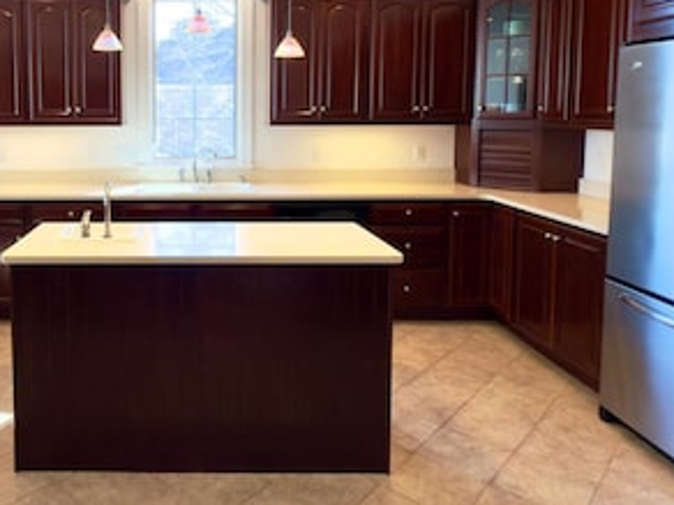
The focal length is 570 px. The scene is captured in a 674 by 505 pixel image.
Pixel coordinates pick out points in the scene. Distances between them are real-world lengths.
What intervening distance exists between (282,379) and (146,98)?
2.72 meters

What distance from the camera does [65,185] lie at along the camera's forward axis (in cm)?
394

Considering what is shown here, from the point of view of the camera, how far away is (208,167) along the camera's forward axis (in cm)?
435

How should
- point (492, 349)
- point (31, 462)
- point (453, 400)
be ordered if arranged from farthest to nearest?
point (492, 349) > point (453, 400) > point (31, 462)

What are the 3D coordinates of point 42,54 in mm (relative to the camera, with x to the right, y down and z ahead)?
(-2087, -1403, 3542)

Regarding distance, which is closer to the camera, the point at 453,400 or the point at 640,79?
the point at 640,79

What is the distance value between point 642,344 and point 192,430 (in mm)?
1912

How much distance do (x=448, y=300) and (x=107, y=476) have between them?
2654mm

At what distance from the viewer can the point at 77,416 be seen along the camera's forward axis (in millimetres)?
2262

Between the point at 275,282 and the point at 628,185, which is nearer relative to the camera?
the point at 275,282

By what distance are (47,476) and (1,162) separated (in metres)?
2.68

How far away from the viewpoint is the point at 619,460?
2978mm

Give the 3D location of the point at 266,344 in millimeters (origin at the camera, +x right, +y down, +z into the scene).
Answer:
(-311, 356, 2380)

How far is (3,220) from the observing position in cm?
345

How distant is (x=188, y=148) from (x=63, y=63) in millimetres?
1181

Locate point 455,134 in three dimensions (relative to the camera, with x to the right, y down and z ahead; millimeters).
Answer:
(834, -935, 4680)

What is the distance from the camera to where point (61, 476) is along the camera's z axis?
227cm

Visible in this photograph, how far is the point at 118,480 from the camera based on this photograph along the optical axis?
2.30m

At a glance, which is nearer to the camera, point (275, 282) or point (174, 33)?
point (275, 282)

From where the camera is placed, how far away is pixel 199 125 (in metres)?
4.34

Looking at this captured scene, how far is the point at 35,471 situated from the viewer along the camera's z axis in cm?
226

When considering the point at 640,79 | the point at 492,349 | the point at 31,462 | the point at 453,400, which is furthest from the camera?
the point at 492,349

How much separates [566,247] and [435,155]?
1.43 meters
